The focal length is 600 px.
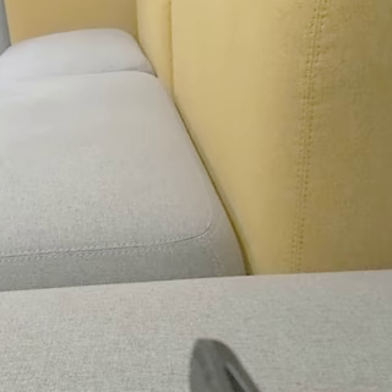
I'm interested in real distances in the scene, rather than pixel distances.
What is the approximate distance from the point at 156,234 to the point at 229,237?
0.093 metres

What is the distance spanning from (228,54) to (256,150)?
0.198 m

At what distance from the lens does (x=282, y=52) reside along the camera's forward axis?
0.618 metres

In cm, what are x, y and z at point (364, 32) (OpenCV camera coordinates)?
(13.4, -13.1, 57.3)

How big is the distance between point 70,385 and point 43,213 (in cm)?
38.9

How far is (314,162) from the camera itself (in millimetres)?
615

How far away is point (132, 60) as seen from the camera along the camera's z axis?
1.941 meters

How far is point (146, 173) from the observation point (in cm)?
82.3

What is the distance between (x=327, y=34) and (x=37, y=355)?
376 millimetres

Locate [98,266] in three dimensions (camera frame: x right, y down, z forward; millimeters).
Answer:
(-105, 75, 655)

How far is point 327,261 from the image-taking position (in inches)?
25.20

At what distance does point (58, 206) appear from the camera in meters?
0.717

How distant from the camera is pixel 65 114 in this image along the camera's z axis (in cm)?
112.5

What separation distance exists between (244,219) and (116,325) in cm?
35.2

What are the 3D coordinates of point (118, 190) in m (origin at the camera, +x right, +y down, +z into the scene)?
(-0.095, -0.008, 0.754)

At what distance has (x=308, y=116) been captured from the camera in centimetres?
60.5

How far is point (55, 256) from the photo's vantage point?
0.652 metres
